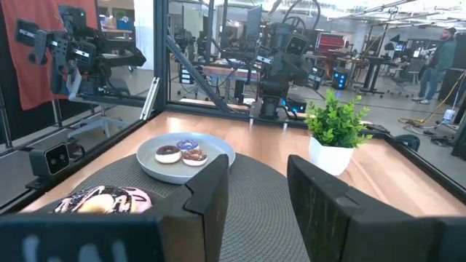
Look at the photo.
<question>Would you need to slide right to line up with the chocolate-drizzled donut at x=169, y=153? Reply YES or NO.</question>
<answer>NO</answer>
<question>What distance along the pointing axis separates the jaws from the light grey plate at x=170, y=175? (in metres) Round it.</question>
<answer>0.24 metres</answer>
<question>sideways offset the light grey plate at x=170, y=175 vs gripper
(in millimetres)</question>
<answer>111 millimetres left</answer>
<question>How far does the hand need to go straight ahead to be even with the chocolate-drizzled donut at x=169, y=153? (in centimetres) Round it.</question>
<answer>32 centimetres</answer>
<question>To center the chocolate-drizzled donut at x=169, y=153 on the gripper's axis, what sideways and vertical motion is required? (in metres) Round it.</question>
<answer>0.13 metres left, 0.15 metres down</answer>
